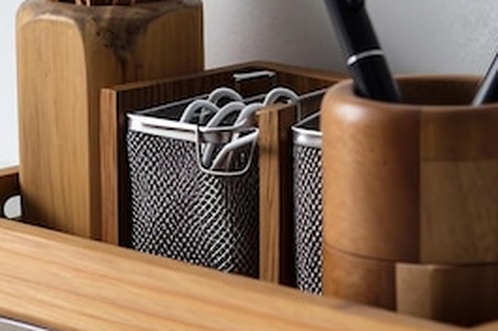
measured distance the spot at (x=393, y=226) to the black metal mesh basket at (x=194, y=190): 117 mm
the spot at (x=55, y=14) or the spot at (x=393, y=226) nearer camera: the spot at (x=393, y=226)
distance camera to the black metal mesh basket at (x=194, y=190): 928 mm
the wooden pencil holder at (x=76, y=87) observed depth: 983 mm
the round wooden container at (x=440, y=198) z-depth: 815 mm
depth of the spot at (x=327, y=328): 823 mm
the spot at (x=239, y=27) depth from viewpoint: 1077 mm
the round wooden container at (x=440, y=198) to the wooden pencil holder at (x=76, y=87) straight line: 200 mm
